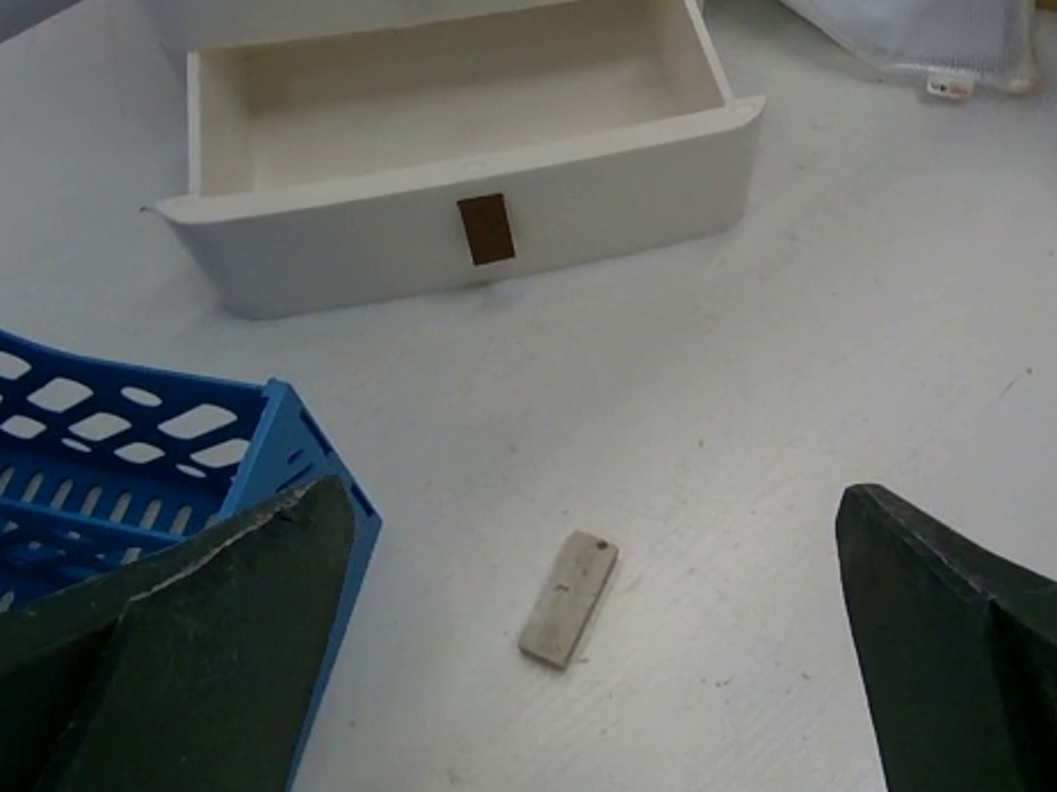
The overall length of the block works out to 2.2 in.
A gripper closing on the block needs an opening of about 1.0 in.
The estimated depth of the block from the camera is 14.4 in.
